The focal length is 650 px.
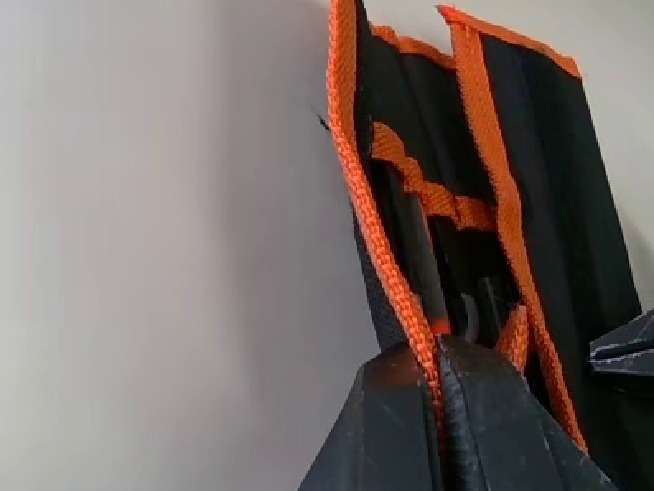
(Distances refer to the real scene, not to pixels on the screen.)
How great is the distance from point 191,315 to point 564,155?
144 millimetres

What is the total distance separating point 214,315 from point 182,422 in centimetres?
2.3

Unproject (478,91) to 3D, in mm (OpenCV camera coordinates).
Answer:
(48, -48, 205)

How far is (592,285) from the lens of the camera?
189mm

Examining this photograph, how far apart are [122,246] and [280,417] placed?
44 millimetres

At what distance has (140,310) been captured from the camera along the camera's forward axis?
0.389ft

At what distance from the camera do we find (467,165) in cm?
17.9

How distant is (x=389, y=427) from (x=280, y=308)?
6.7 cm

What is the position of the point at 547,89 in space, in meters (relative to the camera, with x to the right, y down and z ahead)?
(0.076, -0.053, 0.223)

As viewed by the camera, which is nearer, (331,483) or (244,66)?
(331,483)

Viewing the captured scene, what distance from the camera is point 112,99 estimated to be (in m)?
0.141

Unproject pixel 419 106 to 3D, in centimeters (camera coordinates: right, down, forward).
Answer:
(2.5, -3.7, 17.7)

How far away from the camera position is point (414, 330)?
98 millimetres

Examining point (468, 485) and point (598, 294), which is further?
point (598, 294)

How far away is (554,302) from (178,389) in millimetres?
109

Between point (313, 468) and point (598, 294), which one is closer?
point (313, 468)

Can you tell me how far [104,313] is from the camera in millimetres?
115

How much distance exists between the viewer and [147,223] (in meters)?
0.129

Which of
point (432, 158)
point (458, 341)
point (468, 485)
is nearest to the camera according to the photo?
point (468, 485)

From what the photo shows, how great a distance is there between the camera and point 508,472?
0.063m

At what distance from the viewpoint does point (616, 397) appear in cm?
17.2

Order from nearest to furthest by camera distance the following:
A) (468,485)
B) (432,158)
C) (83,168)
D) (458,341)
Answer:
(468,485)
(458,341)
(83,168)
(432,158)

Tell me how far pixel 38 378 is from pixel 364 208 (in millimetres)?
62
